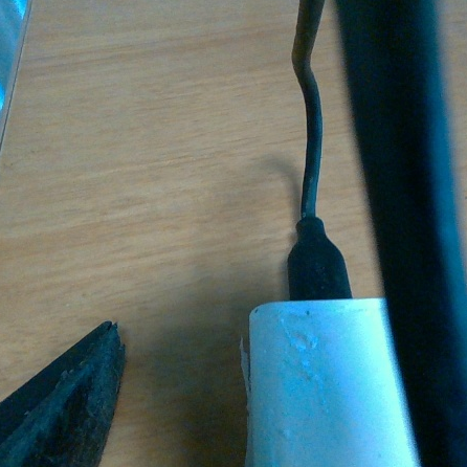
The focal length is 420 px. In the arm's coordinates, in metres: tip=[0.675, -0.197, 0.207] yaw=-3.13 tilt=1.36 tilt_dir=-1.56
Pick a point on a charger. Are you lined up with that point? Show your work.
Charger: at (332, 406)
Where the gripper would land if lowered straight down: (283, 344)
Gap right in the image: about 0.008 m
Gap up in the image: about -0.021 m
Image right, in the arm's axes = (cos(yaw), sin(yaw)) = (cos(-3.13), sin(-3.13)) = (-1.000, -0.012)
Image up, in the arm's axes = (-sin(yaw), cos(yaw)) = (0.012, -1.000)
Move = gap right * image right + gap up * image up = 0.008 * (-1.000, -0.012) + (-0.021) * (0.012, -1.000) = (-0.008, 0.021) m
Target = tip + move = (0.675, -0.197) + (-0.008, 0.021) = (0.667, -0.176) m
Length of the move = sqrt((-0.008)^2 + 0.021^2) = 0.022 m
Lined up (within 0.02 m)? 0.022 >= 0.02, so no
